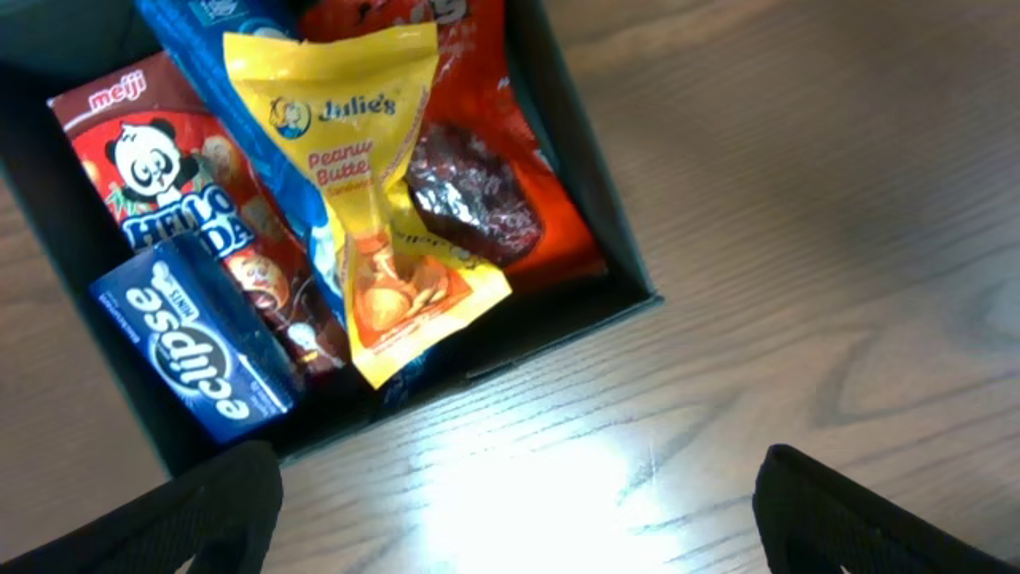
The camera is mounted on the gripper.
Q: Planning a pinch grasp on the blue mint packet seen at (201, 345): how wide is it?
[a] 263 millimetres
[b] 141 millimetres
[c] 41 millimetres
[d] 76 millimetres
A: c
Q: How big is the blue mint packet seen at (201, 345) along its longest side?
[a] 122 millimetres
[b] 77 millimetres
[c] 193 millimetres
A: b
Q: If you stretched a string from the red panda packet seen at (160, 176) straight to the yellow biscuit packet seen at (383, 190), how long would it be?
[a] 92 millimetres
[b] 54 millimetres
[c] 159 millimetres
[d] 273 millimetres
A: a
